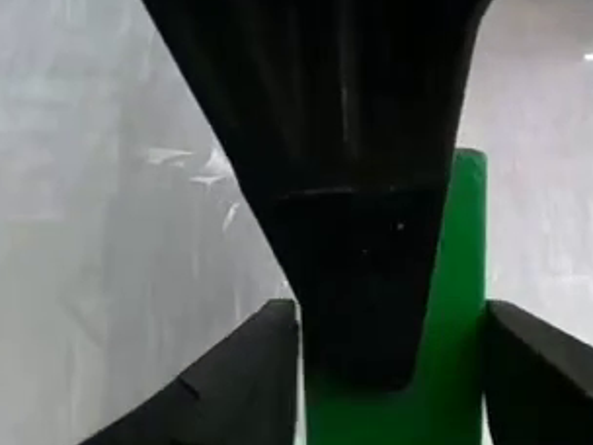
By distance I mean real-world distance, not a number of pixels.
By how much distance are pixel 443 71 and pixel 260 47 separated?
0.063ft

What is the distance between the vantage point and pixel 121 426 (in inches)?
2.55

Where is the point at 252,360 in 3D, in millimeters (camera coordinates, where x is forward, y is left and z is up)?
(80, 5, -17)

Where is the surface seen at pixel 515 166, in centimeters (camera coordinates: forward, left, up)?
(25.6, -9.0, 2.3)

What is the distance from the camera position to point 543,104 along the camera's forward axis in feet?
0.92

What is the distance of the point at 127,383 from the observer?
178 millimetres

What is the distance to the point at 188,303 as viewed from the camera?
194mm

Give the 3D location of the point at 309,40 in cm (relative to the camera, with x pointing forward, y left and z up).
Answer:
(6.4, -0.1, 1.8)

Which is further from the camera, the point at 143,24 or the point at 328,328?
the point at 143,24

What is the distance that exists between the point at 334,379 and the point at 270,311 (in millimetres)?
15

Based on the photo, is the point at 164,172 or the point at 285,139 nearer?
the point at 285,139

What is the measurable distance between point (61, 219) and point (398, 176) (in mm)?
150

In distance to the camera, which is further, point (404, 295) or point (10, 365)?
point (10, 365)

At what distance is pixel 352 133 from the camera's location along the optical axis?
0.07 meters

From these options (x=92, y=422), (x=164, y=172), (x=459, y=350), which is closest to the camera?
(x=459, y=350)

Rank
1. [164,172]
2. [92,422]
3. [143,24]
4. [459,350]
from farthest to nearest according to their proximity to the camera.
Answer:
1. [143,24]
2. [164,172]
3. [92,422]
4. [459,350]

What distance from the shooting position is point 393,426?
0.326ft

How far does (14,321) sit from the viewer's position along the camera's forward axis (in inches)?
7.05

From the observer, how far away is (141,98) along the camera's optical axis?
8.96 inches

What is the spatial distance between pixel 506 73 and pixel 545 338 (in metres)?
0.22

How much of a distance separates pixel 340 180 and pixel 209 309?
0.13m

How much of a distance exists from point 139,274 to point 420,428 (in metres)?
0.12

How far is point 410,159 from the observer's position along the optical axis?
0.236 feet
